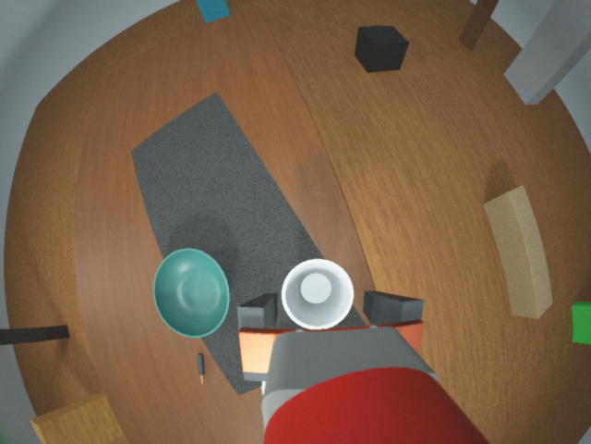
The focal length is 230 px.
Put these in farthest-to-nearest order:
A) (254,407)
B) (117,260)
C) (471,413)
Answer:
(471,413), (117,260), (254,407)

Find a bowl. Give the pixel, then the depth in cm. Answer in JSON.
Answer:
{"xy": [191, 292], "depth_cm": 31.0}

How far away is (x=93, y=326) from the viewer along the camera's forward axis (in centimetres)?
30.9

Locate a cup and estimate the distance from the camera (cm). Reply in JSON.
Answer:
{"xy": [317, 294], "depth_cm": 29.9}

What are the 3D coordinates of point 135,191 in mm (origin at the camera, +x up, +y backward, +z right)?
(58, -363, -301)

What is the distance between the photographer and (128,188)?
36.6 centimetres

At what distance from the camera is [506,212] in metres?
1.006

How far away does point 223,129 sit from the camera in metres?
0.373

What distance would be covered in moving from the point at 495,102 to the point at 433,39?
937 mm

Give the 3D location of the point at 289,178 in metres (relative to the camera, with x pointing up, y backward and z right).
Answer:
(0.066, -0.343, -0.009)

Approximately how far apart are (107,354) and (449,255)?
155.7 centimetres

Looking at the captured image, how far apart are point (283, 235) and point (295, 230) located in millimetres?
17

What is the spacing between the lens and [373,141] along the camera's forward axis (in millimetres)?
1364

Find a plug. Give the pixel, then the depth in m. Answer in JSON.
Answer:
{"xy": [200, 366], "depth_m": 0.279}

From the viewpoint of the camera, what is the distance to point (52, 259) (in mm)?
1375

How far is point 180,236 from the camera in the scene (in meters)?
0.335

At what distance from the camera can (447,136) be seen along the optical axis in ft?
4.406

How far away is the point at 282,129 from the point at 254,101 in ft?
0.289

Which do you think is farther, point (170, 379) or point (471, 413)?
point (471, 413)

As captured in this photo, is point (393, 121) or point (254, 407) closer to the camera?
point (254, 407)
